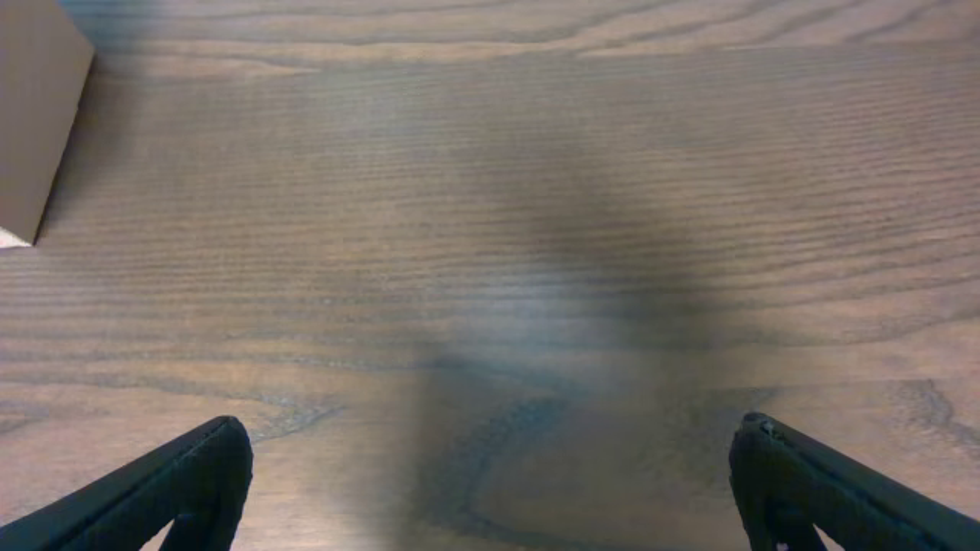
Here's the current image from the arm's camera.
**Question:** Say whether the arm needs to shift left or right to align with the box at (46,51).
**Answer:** Left.

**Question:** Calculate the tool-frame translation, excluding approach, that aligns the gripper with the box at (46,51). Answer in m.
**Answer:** Left: 0.220 m, up: 0.070 m.

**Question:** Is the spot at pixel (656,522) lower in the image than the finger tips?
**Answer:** Yes.

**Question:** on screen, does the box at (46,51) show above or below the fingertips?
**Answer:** Above.

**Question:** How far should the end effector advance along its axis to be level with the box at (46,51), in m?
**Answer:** Around 0.196 m.

